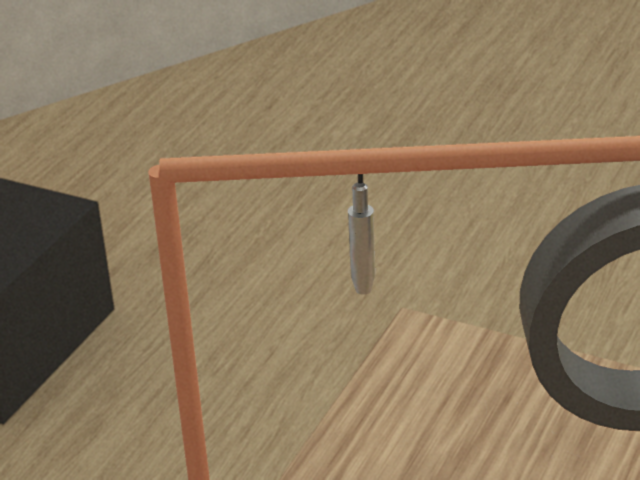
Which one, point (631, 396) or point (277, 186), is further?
point (277, 186)

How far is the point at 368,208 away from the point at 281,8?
2.92 meters

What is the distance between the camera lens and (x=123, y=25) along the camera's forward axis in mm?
3209

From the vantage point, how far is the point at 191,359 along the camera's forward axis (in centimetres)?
57.2

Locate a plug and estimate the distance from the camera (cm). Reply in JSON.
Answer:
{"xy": [361, 240], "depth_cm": 53.8}

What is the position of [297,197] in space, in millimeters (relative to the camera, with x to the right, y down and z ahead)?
(-43, -81, 2855)

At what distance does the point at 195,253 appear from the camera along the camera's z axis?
8.912ft

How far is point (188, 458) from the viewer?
600mm

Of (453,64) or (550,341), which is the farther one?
(453,64)

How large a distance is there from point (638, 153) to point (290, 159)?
4.77 inches

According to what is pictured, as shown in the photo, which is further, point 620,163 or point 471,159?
point 620,163

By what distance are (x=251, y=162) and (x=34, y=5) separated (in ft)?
8.70

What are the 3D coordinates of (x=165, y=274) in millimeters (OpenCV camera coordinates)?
(-56, 13, 548)

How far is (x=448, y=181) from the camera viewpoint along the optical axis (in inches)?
113.31

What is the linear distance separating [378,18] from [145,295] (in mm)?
1137

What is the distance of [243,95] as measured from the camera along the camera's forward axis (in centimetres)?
319.6

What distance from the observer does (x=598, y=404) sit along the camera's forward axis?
1.836 feet

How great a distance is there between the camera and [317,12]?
136.70 inches
